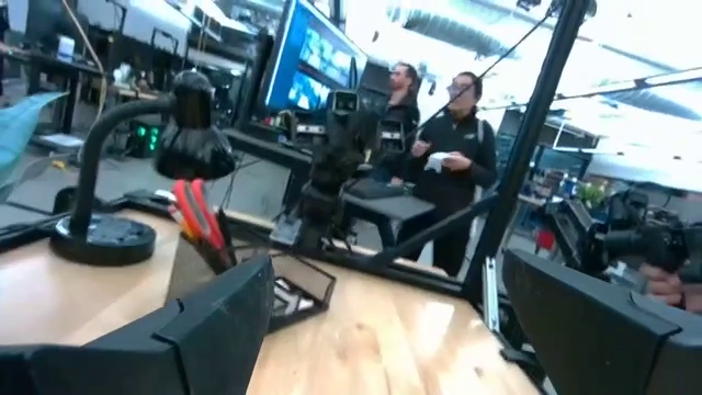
Judging by eye, the scissors at x=201, y=226 are 39.6 cm from the camera.
Measured along its longest side, the scissors at x=201, y=226 are about 7.5 cm.
